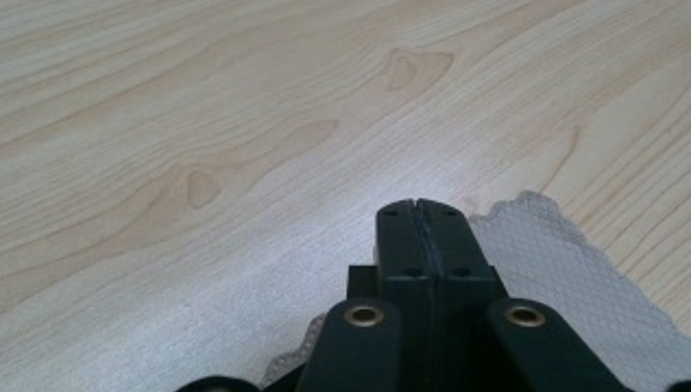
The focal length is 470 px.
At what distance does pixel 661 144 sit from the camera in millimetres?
198

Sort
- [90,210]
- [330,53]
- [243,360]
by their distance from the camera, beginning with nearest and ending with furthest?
[243,360] < [90,210] < [330,53]

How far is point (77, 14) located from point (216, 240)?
0.13m

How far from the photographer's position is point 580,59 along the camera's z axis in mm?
222

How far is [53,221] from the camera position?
6.28 inches

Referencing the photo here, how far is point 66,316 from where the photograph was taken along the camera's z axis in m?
0.14

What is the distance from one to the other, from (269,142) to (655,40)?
201mm

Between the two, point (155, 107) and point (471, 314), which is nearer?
point (471, 314)

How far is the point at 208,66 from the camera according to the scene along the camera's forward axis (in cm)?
20.0

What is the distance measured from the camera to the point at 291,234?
163 mm

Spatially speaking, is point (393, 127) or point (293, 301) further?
point (393, 127)

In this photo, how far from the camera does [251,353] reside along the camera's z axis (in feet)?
0.46

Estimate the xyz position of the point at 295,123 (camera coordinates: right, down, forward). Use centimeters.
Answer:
(-1.9, -2.9, 18.8)

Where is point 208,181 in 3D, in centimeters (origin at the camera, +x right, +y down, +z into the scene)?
(-4.9, -0.5, 17.2)

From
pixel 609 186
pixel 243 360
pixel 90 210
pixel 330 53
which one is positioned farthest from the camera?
pixel 330 53

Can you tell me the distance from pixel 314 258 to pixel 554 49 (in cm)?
15.8

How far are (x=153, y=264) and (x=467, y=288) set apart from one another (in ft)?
0.36

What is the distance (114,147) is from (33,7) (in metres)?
0.09

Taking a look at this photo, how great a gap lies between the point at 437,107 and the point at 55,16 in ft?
0.55

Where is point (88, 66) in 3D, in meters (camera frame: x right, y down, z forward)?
(-0.102, -0.052, 0.195)

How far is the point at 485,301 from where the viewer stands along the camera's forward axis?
8.1 cm

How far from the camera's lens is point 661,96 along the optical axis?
213 mm

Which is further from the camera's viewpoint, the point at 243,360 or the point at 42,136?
the point at 42,136
